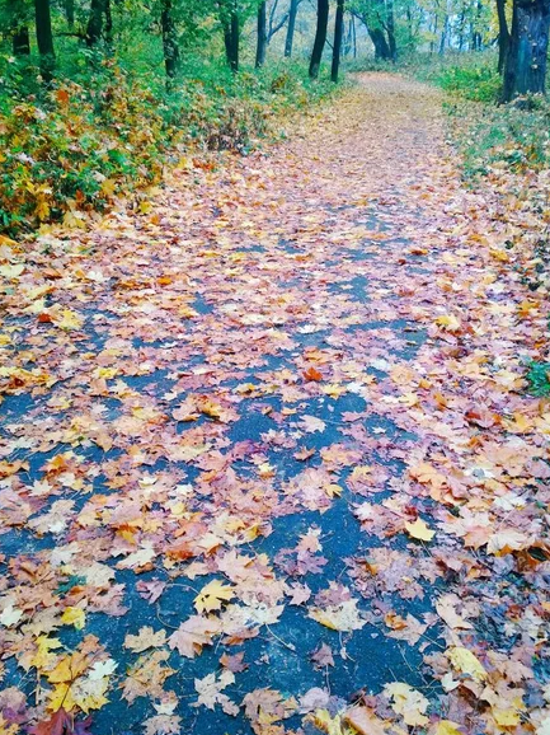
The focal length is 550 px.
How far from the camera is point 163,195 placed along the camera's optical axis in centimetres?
844

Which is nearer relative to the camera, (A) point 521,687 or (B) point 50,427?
(A) point 521,687

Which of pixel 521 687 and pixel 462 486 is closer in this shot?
pixel 521 687

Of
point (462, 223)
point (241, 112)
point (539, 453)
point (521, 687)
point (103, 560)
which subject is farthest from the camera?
point (241, 112)

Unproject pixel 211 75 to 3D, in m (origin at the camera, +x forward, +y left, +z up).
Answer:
(15.14, 1.76, 8.07)

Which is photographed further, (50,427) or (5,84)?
(5,84)

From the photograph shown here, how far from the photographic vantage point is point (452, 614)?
2.48m

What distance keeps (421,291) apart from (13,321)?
12.8 ft

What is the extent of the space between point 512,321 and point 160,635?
12.8 ft

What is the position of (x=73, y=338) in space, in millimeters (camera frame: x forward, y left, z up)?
(4754, 1747, 248)

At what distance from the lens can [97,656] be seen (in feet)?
7.63

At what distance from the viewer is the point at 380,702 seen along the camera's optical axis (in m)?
2.17

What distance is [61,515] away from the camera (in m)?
3.01

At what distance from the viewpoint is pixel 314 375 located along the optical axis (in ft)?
13.8

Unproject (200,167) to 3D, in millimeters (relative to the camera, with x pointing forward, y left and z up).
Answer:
(9851, 1348, 3598)

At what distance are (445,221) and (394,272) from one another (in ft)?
7.04

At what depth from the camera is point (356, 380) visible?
13.7ft

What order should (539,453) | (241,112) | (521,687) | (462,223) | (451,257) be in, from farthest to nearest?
(241,112) → (462,223) → (451,257) → (539,453) → (521,687)

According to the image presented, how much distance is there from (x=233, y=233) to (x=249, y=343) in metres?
3.23

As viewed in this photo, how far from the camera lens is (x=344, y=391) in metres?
4.07

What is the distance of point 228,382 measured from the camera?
421 cm

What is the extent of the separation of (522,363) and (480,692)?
268cm

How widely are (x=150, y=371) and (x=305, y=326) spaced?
1481 millimetres
